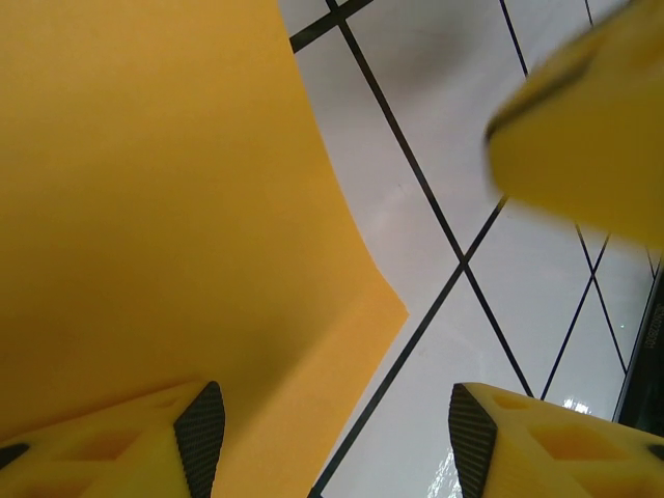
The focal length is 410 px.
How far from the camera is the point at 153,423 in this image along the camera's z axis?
70 millimetres

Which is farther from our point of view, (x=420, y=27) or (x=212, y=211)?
(x=420, y=27)

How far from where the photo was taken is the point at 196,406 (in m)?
0.079

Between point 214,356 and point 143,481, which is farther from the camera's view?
point 214,356

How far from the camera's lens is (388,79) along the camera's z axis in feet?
0.446

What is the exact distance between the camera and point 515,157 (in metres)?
0.078

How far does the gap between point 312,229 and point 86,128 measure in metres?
0.059

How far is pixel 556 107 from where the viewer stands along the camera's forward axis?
0.230ft

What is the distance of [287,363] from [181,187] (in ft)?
0.175

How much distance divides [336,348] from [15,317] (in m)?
0.078

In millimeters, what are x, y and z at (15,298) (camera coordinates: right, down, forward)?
(-57, 9, 74)

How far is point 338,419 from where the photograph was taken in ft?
0.403

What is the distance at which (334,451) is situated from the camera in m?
0.122

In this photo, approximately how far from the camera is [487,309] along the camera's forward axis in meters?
0.175

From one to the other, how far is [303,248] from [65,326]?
0.058m

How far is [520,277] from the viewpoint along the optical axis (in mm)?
194

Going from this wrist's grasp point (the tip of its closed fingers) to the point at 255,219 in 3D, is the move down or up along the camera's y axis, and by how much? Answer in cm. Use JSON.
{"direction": "up", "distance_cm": 4.2}

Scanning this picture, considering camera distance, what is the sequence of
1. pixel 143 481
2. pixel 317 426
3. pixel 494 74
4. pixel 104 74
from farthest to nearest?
pixel 494 74
pixel 317 426
pixel 104 74
pixel 143 481

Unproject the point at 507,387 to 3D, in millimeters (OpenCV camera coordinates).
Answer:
(81, 62, 187)

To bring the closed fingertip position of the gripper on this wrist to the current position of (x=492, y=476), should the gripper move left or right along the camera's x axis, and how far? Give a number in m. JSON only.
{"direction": "right", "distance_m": 0.027}

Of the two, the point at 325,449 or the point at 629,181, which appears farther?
the point at 325,449

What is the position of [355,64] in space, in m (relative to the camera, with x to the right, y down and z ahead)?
(0.008, -0.058, 0.127)

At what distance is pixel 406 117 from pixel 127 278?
103 mm

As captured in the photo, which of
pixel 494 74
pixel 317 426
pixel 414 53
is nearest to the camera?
pixel 317 426

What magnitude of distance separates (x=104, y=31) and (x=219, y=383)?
0.265 feet

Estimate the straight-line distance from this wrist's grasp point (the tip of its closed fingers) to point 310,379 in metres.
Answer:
0.024

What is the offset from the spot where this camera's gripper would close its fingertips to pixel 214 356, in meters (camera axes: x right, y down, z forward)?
(-0.029, -0.009, 0.004)
